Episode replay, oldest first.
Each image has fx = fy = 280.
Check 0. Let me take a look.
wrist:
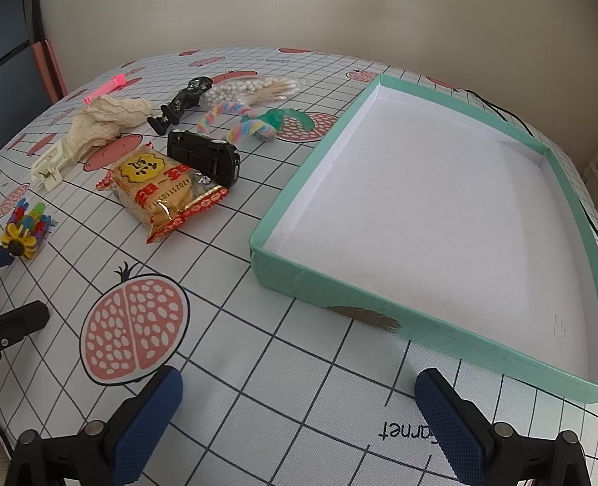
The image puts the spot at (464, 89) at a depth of 39.0 cm.
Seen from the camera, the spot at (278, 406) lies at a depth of 10.0 cm.
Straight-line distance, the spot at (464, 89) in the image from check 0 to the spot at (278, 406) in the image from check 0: 55.4 cm.
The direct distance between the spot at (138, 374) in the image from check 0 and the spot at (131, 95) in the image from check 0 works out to 47.4 cm.
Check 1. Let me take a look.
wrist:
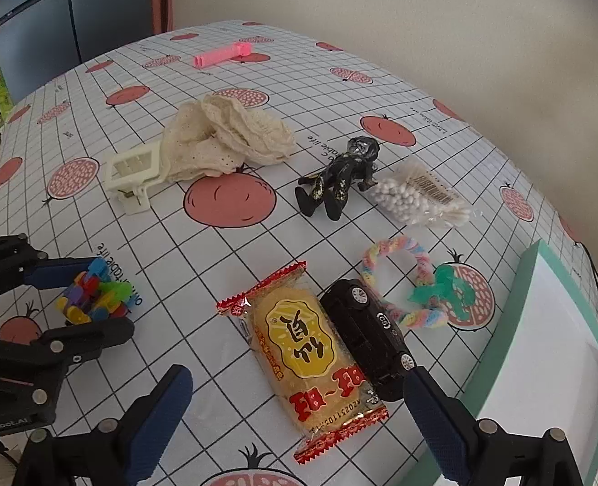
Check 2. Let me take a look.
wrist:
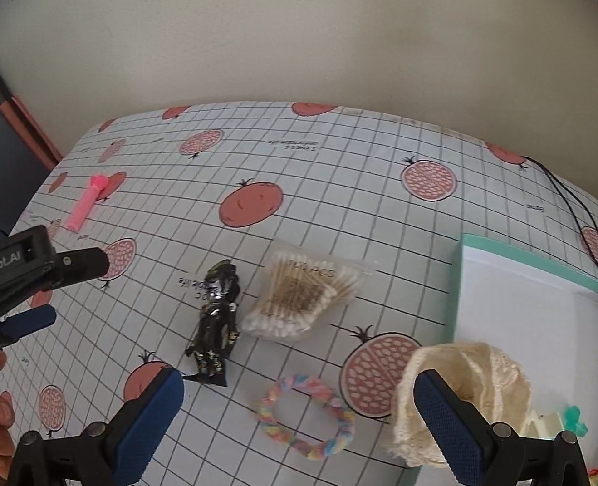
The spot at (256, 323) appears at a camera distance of 19.3 cm.
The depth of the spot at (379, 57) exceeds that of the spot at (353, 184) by 5.3 cm.
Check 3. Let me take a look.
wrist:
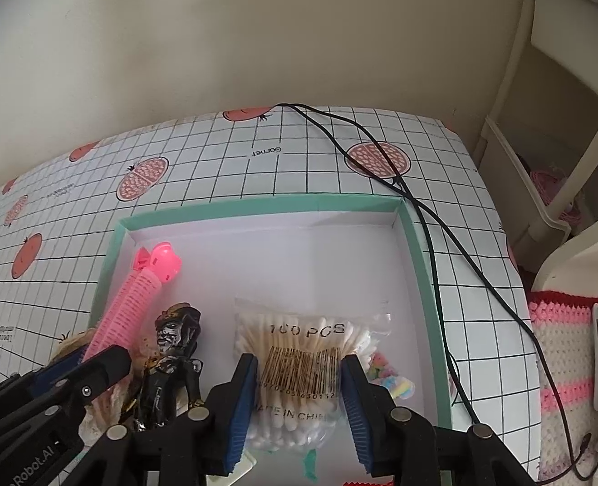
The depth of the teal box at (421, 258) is 17.1 cm.
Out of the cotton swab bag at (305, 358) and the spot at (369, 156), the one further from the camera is the spot at (369, 156).
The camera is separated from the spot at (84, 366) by 9.6 cm.
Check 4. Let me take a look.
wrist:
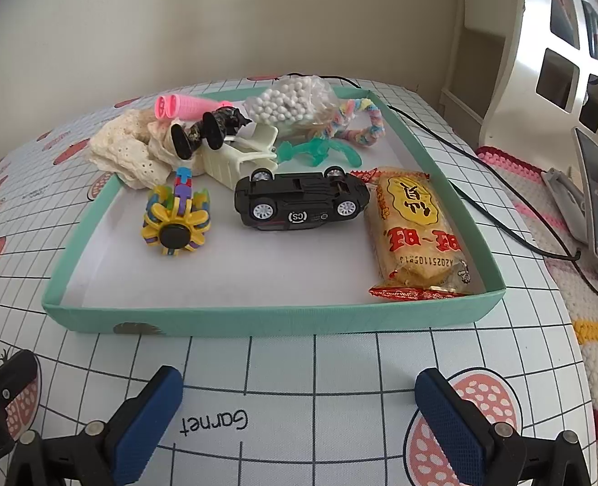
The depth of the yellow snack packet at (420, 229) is 13.2 cm.
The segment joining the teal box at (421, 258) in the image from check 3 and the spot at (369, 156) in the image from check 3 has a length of 14.4 cm.
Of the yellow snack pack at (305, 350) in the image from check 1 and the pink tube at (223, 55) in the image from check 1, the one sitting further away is the pink tube.
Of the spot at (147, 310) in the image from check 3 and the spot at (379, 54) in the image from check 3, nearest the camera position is the spot at (147, 310) in the image from check 3.
